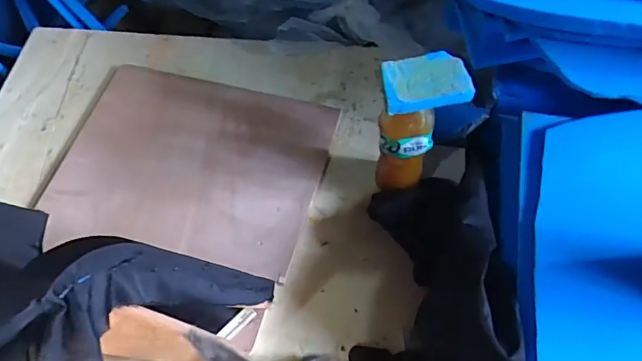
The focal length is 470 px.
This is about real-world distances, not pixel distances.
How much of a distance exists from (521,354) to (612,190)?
0.445 metres

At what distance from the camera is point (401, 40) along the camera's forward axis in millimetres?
933

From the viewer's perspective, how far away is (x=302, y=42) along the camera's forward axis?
0.961 metres

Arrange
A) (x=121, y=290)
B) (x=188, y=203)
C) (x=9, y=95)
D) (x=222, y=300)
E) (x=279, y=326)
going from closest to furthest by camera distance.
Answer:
(x=121, y=290) < (x=222, y=300) < (x=279, y=326) < (x=188, y=203) < (x=9, y=95)

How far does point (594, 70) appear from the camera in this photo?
59.9cm

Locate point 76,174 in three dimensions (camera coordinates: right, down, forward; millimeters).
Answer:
(-451, -12, 870)

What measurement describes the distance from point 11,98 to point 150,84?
0.305 metres

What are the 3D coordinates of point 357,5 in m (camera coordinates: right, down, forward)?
(0.074, -0.357, 0.958)

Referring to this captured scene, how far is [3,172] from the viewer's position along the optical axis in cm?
90.2

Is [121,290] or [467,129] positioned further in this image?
[467,129]

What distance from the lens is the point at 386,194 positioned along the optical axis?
2.577 ft

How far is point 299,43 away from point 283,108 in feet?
0.520

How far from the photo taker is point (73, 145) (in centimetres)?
89.7

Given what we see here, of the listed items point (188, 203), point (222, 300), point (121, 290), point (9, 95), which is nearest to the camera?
point (121, 290)

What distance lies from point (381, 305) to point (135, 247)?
48.4 cm

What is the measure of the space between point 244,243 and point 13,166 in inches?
19.68

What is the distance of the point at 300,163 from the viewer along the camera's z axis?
0.855 metres

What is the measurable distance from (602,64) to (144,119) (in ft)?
2.504

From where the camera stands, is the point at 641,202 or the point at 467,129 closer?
the point at 641,202

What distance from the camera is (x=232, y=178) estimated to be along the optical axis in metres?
0.847

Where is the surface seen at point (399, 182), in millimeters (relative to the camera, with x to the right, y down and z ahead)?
(127, 4, 766)

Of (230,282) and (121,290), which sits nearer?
(121,290)

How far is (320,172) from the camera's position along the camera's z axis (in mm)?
849
